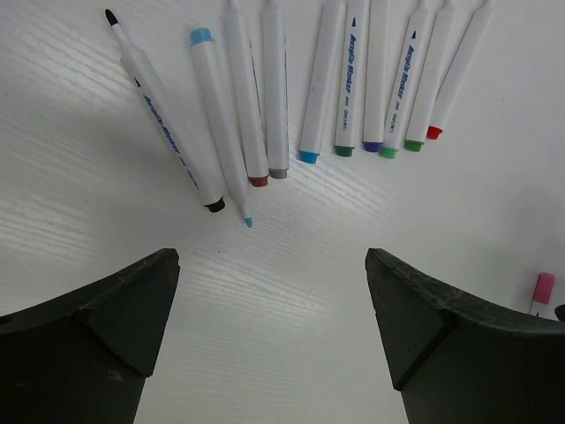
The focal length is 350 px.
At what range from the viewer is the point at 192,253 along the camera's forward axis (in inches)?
8.27

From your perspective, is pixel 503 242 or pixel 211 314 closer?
pixel 211 314

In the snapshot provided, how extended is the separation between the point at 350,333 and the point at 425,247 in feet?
0.301

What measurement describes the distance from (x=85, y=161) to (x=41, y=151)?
1.9 cm

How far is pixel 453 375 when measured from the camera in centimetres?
7.5

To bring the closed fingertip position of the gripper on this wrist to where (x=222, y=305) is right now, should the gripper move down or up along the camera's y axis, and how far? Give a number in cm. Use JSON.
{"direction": "down", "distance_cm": 4.1}

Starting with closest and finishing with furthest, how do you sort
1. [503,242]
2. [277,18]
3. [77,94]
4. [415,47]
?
1. [77,94]
2. [277,18]
3. [415,47]
4. [503,242]

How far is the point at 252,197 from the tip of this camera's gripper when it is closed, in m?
0.073

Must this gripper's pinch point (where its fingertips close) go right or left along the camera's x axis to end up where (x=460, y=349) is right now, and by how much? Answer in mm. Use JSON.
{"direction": "right", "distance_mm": 43}

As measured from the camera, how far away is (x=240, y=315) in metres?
0.233

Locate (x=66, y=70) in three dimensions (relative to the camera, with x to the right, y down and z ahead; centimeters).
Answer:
(-10.4, -7.0, 16.3)

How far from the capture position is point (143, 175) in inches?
7.41

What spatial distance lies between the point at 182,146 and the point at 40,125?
67mm

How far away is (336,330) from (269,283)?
74 mm

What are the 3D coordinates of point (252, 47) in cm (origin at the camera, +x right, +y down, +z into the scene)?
(-1.8, -9.4, 19.0)

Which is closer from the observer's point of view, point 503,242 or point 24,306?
point 24,306

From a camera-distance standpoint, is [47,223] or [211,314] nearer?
[47,223]

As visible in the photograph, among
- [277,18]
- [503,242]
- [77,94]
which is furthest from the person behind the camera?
[503,242]

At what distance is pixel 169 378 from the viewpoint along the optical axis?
8.90 inches

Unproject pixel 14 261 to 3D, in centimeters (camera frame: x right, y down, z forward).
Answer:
(-14.0, 2.3, 17.7)

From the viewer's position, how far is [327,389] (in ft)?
0.921

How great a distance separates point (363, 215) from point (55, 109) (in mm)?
194

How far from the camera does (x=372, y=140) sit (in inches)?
8.97

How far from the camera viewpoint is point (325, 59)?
0.668ft

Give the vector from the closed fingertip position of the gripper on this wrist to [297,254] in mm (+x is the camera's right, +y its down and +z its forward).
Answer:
(15, 10, 88)

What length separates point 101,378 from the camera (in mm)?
90

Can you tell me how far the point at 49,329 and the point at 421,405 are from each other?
9.3cm
